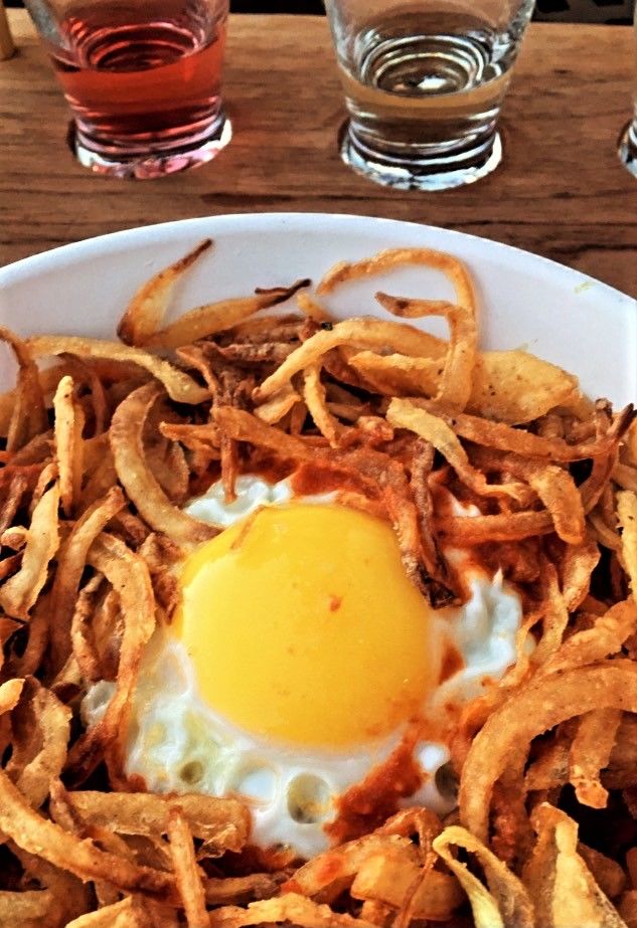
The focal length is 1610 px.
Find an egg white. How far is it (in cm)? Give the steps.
Position in the image: (280, 767)
Opposite edges: (129, 758), (512, 646)
Size in the image = √((512 - 129)² + (758 - 646)²) = 399 px
Physical size ≈ 6.5 cm
Distance = focal length × physical size / size in the image = 1610 × 6.5 / 399 = 26.2 cm
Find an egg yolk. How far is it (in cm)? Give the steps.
Position in the image: (306, 626)
Opposite edges: (191, 554), (423, 701)
Size in the image = √((423 - 191)² + (701 - 554)²) = 275 px
Physical size ≈ 4.5 cm
Distance = focal length × physical size / size in the image = 1610 × 4.5 / 275 = 26.3 cm
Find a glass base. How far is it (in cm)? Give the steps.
Position in the image: (151, 159)
Opposite edges: (78, 161), (229, 141)
Size in the image = √((229 - 78)² + (161 - 141)²) = 152 px
Physical size ≈ 3.5 cm
Distance = focal length × physical size / size in the image = 1610 × 3.5 / 152 = 37.1 cm
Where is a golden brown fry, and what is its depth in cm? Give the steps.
Position in the image: (131, 644)
Opposite edges: (115, 781), (123, 542)
Size in the image = √((123 - 115)² + (781 - 542)²) = 239 px
Physical size ≈ 4.0 cm
Distance = focal length × physical size / size in the image = 1610 × 4.0 / 239 = 26.9 cm
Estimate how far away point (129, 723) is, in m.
0.264
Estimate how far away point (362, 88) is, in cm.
35.6
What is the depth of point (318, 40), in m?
0.403
